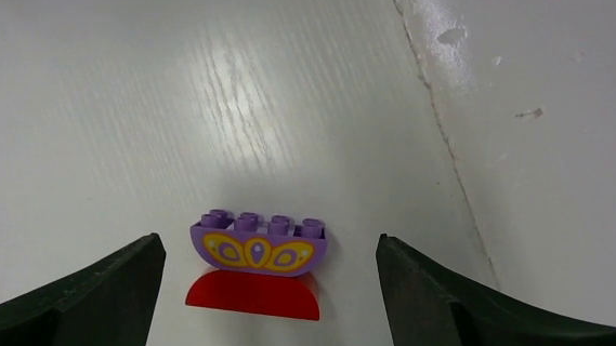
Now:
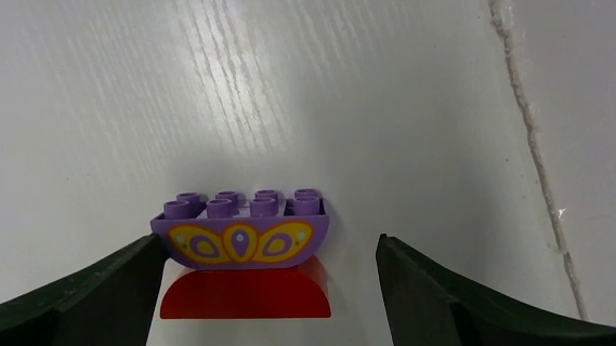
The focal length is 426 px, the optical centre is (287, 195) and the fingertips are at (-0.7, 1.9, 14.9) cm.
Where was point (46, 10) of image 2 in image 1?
[78, 69]
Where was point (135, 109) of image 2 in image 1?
[144, 144]
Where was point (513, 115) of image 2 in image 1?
[441, 147]
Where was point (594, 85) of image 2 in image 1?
[499, 123]
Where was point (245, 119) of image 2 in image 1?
[229, 152]
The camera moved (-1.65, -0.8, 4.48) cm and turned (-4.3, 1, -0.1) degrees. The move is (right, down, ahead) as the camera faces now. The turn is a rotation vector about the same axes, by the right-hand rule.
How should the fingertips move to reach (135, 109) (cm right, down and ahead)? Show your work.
Match in image 1: (144, 144)
Lens distortion: small
Corrected for the turn = (144, 144) rotated by (4.3, -1, 0.1) degrees = (134, 111)
Shift in y = 111 − 109 = 2 px, too small to triangulate
Depth ≈ 17.2 cm
Right of the camera = (x − centre x) × depth ÷ focal length = (135 − 287) × 17.2 ÷ 426 = -6.1 cm
Down from the camera = (y − centre y) × depth ÷ focal length = (109 − 195) × 17.2 ÷ 426 = -3.5 cm
Offset = (right, down, depth) − fingertips = (-6.1, -3.5, 17.2) − (-0.7, 1.9, 14.9) = (-5.4, -5.4, 2.3) cm
Between the fingers? no
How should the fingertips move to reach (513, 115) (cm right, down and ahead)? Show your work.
Match in image 1: (441, 147)
Lens distortion: small
Corrected for the turn = (441, 147) rotated by (4.3, -1, 0.1) degrees = (434, 115)
Shift in x = 434 − 513 = -79 px
Pixels from centre = 434 − 287 = 147 px
Depth = (focal length × move right − pixels from centre × move ahead) ÷ shift = (426 × (-1.65) − 147 × 4.48) ÷ (-79) = (-702.9 − 658.56) ÷ (-79) = -1361.46 ÷ (-79) = 17.2 cm
Right of the camera = (x − centre x) × depth ÷ focal length = (513 − 287) × 17.2 ÷ 426 = 9.1 cm
Down from the camera = (y − centre y) × depth ÷ focal length = (115 − 195) × 17.2 ÷ 426 = -3.2 cm
Offset = (right, down, depth) − fingertips = (9.1, -3.2, 17.2) − (-0.7, 1.9, 14.9) = (9.8, -5.1, 2.3) cm
Between the fingers? no
